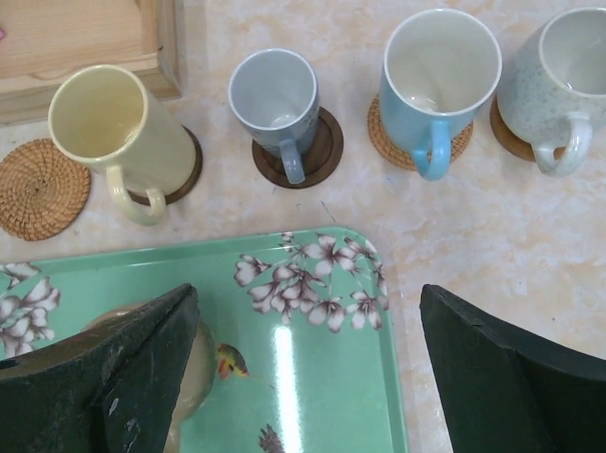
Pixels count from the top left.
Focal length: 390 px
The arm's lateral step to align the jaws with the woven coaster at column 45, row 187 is 0.275 m to the left.
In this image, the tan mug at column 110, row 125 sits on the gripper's left.
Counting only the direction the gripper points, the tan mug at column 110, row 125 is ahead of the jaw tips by 0.230 m.
